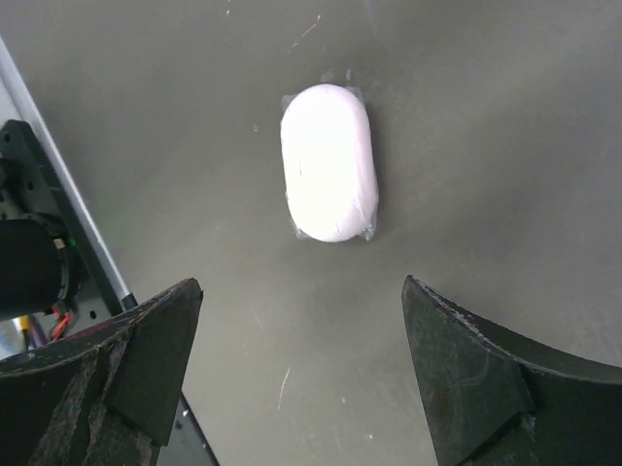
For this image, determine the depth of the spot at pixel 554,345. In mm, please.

about 148 mm

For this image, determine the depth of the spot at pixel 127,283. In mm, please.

about 243 mm

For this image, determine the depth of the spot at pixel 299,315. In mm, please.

about 194 mm

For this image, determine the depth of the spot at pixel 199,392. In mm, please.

about 228 mm

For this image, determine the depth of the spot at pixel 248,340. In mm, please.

about 209 mm

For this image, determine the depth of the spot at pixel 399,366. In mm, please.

about 175 mm

